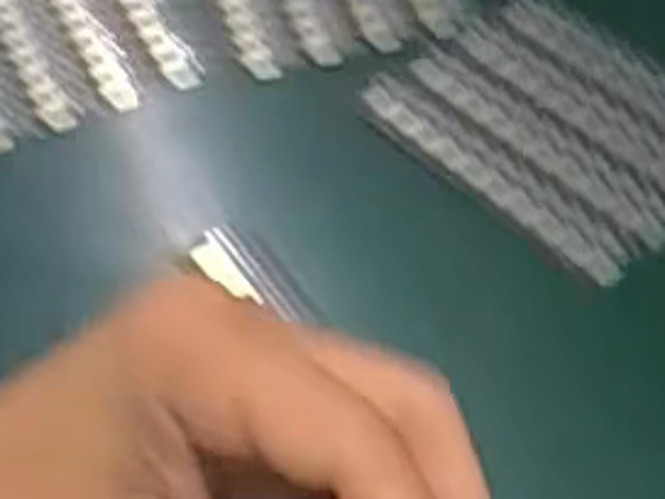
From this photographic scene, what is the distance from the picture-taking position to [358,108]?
1.387 feet

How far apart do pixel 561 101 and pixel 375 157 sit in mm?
62

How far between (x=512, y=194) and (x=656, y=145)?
0.049m

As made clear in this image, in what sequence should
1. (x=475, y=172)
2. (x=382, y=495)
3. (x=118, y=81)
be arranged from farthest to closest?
(x=118, y=81) > (x=475, y=172) > (x=382, y=495)

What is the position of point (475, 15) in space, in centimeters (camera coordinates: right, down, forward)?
(4.7, -7.6, 44.7)

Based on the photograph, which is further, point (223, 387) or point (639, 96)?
point (639, 96)

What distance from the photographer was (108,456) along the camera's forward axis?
0.793 ft

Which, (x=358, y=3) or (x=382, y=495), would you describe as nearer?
(x=382, y=495)

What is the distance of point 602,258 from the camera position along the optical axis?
14.69 inches

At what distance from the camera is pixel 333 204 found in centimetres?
40.0

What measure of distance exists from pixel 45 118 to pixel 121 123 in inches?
0.95

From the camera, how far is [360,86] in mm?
429

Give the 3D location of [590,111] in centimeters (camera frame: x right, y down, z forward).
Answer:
(7.9, -4.2, 41.7)

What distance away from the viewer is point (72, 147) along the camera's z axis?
422 millimetres

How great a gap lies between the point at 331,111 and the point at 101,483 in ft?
0.671

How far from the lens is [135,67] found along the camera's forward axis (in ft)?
1.468

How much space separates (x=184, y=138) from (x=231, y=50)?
0.042m

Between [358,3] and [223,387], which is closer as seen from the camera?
[223,387]

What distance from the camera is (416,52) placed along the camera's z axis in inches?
17.28

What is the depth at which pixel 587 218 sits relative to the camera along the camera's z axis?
384 millimetres

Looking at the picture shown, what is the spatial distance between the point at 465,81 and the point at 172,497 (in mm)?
216

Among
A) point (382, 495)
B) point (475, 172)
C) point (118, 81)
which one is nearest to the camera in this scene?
point (382, 495)

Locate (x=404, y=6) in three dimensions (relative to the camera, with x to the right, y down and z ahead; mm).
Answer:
(24, -81, 456)
